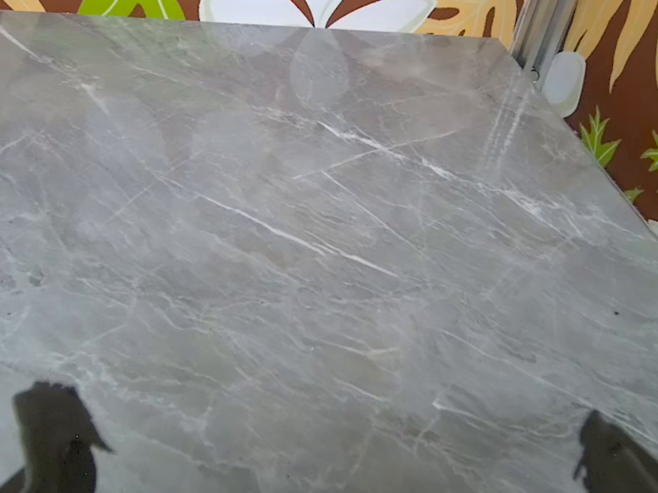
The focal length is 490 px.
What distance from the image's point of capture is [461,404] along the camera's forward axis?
224 millimetres

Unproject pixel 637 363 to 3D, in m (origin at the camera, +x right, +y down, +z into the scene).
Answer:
(0.150, 0.052, 0.247)

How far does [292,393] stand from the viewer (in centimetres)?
21.8

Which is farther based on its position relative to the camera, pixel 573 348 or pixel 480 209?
pixel 480 209

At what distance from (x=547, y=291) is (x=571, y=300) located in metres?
0.012

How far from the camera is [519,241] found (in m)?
0.293

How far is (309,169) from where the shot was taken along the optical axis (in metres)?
0.315

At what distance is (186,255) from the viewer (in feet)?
0.850

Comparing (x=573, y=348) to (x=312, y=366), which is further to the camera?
(x=573, y=348)

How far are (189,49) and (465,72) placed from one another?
24.1 cm

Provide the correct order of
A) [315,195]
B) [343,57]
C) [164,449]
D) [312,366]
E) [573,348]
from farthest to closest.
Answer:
[343,57]
[315,195]
[573,348]
[312,366]
[164,449]

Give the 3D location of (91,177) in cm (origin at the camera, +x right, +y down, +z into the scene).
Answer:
(-14.0, -3.9, 28.8)

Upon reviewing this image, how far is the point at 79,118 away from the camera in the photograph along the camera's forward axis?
32.4 cm

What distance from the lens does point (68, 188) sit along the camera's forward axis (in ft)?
0.920

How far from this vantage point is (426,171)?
1.071 feet

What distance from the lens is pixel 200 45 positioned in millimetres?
404

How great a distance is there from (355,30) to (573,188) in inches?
9.66

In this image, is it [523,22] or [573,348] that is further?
[523,22]

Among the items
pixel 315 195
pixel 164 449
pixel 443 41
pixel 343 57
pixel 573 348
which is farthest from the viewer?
pixel 443 41

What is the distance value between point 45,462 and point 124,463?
0.120 m

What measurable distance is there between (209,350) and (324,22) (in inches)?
13.52

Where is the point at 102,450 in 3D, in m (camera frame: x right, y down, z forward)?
(-0.085, 0.070, 0.197)

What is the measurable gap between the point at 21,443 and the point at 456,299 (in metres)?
0.197
